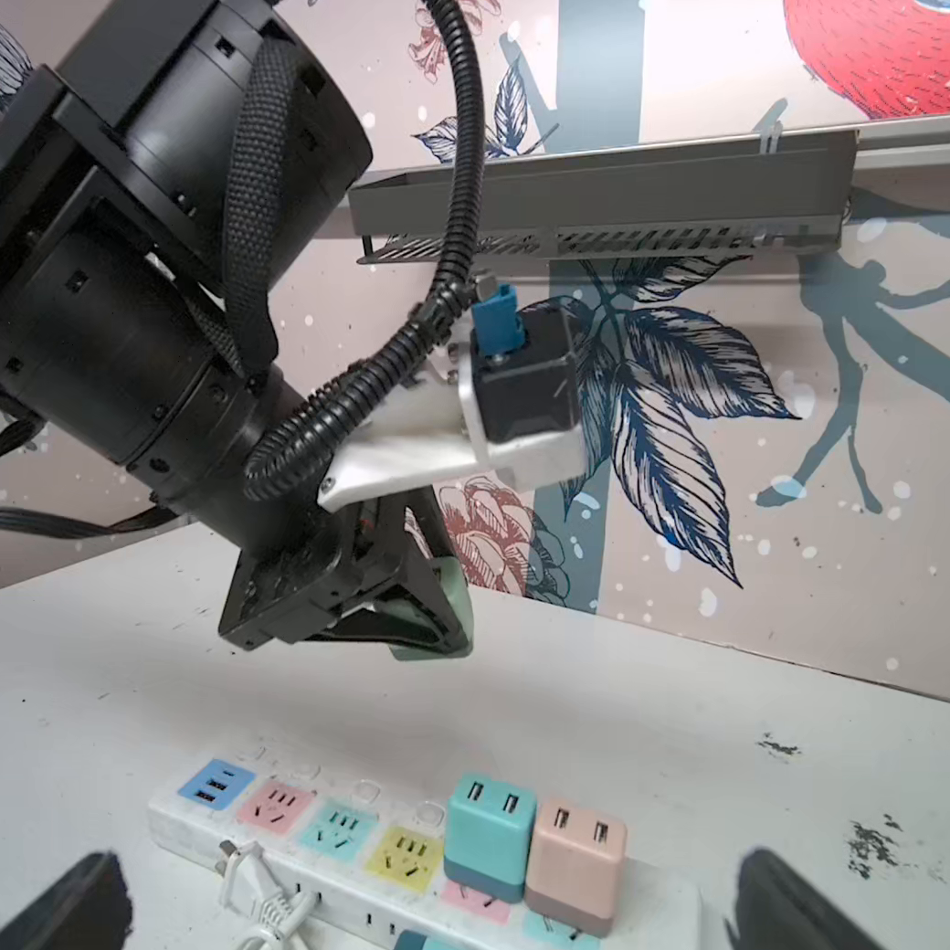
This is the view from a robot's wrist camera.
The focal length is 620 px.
Does the width of the blue socket block seen at <490, 809> exceed 6.2 centimetres?

no

How far is the power strip seen at <271, 795> away from the blue socket block seen at <490, 809>? Don't use digits.

fourteen centimetres

Who is nearer to the camera, the power strip or the blue socket block seen at <490, 809>?

the blue socket block

